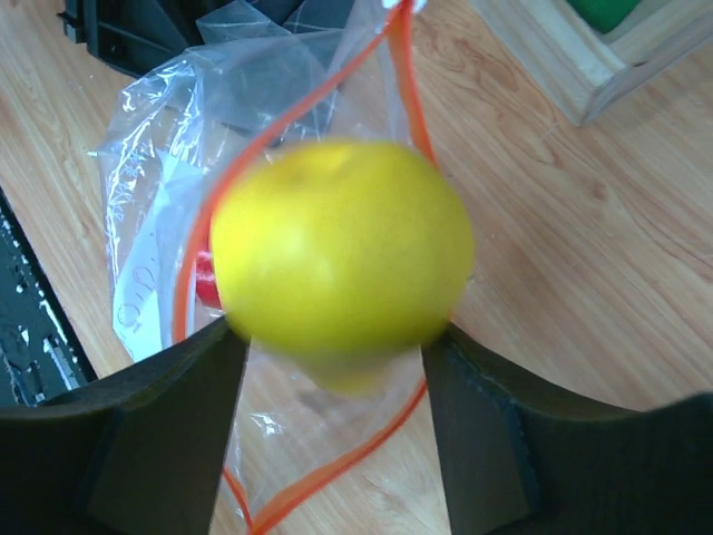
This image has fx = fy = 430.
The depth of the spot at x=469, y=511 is 9 cm.
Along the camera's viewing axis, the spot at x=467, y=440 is 9 cm out.
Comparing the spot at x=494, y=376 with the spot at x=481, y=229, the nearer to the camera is the spot at x=494, y=376.
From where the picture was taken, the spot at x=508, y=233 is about 26 cm away.
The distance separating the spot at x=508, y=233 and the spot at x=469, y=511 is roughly 20 cm.
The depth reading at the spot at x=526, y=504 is 7 cm.
